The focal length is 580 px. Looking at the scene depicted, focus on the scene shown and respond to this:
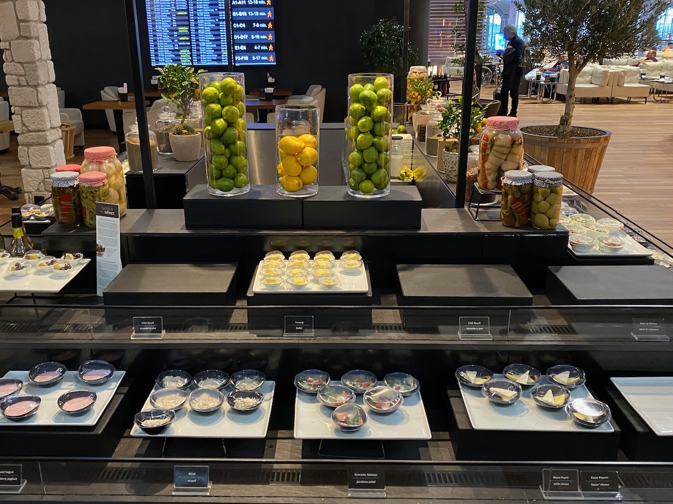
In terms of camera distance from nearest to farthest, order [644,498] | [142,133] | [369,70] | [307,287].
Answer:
[644,498]
[307,287]
[142,133]
[369,70]

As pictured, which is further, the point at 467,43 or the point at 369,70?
the point at 369,70

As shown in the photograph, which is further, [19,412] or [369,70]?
[369,70]

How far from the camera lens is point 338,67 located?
933 cm

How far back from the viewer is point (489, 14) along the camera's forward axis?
85.0ft

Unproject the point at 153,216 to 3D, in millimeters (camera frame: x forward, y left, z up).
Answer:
(2249, 715, 139)

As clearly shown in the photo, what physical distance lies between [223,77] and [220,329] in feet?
3.01

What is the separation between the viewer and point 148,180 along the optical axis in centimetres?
229

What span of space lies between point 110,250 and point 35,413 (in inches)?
23.3

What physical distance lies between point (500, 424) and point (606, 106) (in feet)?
44.0

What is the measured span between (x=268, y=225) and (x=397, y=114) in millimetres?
1949

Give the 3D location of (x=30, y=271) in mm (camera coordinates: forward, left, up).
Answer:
(1973, 1051, -67)

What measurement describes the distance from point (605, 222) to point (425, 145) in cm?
109

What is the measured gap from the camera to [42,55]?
206 inches

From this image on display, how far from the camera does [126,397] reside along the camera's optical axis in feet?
5.78

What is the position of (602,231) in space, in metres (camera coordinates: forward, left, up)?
(2.34, -1.05, 0.08)

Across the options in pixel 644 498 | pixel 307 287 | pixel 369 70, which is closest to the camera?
pixel 644 498

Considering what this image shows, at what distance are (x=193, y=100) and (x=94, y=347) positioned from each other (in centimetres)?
179

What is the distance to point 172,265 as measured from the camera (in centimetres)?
204

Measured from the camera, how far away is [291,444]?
1721 mm

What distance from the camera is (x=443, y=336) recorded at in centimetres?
176

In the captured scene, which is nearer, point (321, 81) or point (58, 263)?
point (58, 263)

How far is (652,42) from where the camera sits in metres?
5.40
